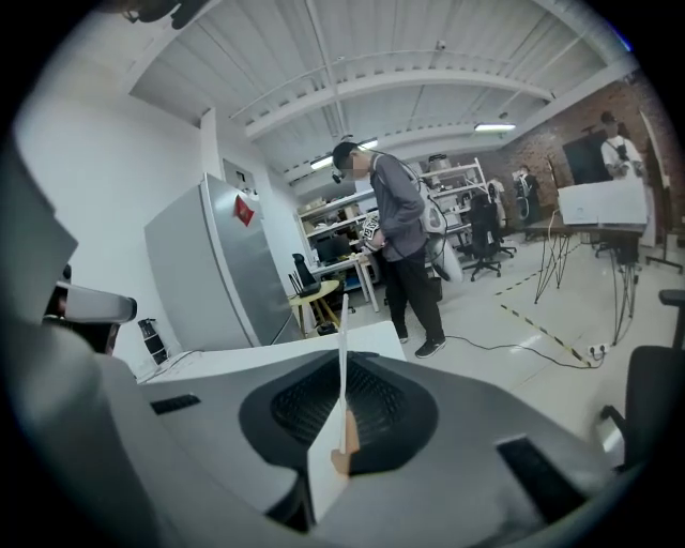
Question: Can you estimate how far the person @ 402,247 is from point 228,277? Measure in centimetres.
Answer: Approximately 90 cm.

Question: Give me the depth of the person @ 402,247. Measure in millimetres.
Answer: About 922 mm.

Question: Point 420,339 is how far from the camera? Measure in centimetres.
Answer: It's roughly 138 cm from the lens.

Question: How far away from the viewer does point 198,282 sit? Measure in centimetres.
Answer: It's 58 cm away.

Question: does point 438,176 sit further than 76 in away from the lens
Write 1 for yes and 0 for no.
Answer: 1

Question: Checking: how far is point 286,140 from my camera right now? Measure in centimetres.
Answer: Somewhere near 218 cm.

